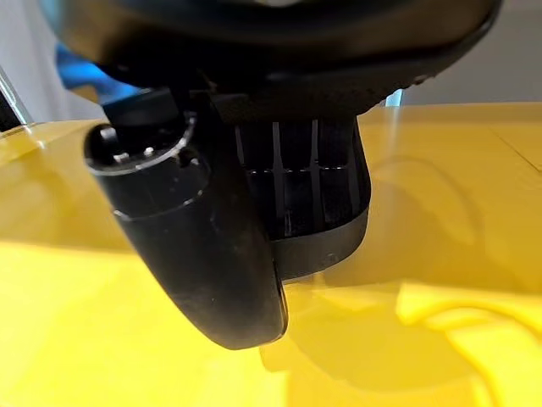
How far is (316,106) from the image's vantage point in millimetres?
60

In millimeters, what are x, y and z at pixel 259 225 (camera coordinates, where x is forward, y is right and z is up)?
(78, -3, -4)

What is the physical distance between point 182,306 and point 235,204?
0.113 ft

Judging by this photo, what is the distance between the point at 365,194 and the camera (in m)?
0.094

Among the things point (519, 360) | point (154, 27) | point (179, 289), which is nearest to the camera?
point (154, 27)

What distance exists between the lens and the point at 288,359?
0.131 m

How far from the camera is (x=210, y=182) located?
6.1cm

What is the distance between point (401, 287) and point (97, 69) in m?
0.178

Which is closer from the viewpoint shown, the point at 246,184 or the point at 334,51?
the point at 334,51

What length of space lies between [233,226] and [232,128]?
27 mm

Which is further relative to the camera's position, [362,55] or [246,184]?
[246,184]

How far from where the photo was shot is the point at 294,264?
90 mm

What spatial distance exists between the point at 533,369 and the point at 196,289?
16.6 cm

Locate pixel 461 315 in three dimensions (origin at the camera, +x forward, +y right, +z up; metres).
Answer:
(0.147, 0.111, -0.060)

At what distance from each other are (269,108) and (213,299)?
5.3 cm

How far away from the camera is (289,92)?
55mm

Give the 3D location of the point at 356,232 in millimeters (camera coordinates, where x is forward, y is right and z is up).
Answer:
(95, 32, -8)

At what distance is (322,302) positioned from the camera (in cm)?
15.7

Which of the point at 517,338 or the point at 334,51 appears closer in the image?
the point at 334,51

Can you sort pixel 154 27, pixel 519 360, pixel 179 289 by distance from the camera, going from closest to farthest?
pixel 154 27 → pixel 179 289 → pixel 519 360

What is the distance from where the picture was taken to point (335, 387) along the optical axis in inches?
4.78

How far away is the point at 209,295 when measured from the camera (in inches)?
2.78
